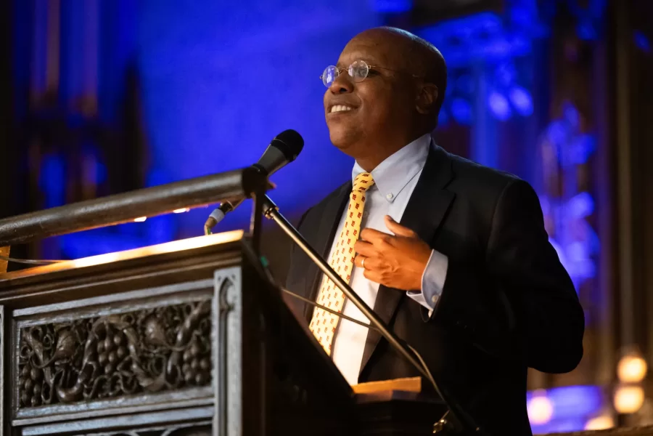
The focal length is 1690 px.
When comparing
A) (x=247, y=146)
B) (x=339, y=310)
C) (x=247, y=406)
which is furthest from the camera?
(x=247, y=146)

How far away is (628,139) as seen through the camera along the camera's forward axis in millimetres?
6699

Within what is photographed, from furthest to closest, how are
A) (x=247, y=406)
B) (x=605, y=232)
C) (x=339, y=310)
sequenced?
(x=605, y=232) → (x=339, y=310) → (x=247, y=406)

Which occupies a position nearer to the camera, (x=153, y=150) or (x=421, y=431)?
(x=421, y=431)

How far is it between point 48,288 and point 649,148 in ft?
13.8

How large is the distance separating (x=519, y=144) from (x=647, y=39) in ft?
2.21

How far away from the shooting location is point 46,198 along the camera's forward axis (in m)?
9.30

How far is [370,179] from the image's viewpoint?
4379mm

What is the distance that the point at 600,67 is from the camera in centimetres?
690

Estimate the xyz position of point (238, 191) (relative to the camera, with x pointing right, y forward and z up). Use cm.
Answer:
(-14, 263, 4)

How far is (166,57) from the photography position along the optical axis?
9.72 metres

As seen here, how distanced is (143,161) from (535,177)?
323 centimetres

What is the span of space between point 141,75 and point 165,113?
356 mm

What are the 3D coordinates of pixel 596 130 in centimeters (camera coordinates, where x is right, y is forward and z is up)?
(109, 683, 35)

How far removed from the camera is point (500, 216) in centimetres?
379

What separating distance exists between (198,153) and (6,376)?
6347mm

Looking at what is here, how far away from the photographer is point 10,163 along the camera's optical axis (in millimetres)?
9219

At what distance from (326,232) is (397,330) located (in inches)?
32.5

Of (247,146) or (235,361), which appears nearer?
(235,361)

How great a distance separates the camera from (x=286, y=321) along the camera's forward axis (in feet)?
8.39

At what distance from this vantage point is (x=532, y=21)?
279 inches

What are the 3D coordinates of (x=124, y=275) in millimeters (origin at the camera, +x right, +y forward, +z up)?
(-322, 2699, -92)

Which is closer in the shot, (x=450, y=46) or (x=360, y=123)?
(x=360, y=123)
